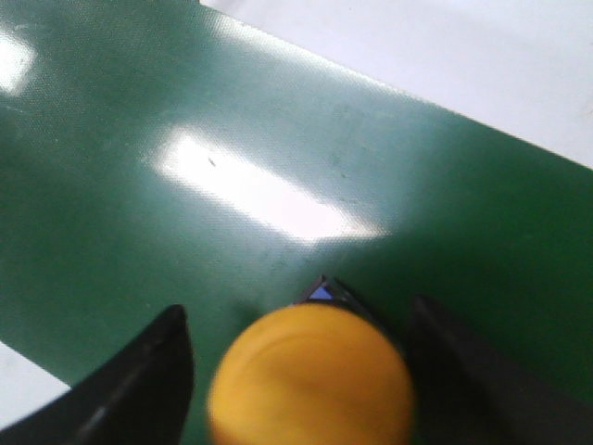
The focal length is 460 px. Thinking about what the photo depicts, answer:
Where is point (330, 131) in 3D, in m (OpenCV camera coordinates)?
(0.013, -0.029, 0.163)

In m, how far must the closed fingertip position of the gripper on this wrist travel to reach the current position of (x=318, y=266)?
0.044

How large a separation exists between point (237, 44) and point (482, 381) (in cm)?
14.2

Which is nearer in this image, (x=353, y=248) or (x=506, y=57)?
(x=353, y=248)

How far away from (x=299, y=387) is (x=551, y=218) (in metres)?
0.111

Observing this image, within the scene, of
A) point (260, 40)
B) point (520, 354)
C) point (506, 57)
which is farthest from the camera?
point (506, 57)

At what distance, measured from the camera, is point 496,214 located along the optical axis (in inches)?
5.96

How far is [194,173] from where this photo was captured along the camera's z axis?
169 mm

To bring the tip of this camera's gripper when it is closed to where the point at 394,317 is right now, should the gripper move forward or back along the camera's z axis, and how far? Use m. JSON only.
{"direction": "forward", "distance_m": 0.037}

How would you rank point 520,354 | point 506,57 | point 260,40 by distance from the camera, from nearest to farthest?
point 520,354 → point 260,40 → point 506,57

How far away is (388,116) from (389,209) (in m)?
0.033

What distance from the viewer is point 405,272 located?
154mm

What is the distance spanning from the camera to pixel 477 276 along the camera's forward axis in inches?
5.93

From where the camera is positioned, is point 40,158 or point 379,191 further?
point 40,158

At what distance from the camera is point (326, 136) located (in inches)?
6.40

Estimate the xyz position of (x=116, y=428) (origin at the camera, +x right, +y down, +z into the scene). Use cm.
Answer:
(-2.7, 3.3, 7.0)

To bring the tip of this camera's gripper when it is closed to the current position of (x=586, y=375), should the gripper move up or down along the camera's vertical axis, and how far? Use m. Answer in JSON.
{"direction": "down", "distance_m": 0.019}

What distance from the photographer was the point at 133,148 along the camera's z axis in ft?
0.570

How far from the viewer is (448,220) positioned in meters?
0.154

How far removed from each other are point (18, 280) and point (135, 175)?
6.0 cm

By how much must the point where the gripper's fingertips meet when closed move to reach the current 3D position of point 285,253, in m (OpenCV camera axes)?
(-0.006, -0.017, 0.044)

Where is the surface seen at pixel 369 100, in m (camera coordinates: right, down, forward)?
(0.027, -0.039, 0.162)

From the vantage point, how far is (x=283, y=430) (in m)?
0.076

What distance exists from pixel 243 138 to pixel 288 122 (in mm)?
18

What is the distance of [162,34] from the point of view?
176 mm

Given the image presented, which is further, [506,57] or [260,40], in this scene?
[506,57]

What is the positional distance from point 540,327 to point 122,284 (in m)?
0.143
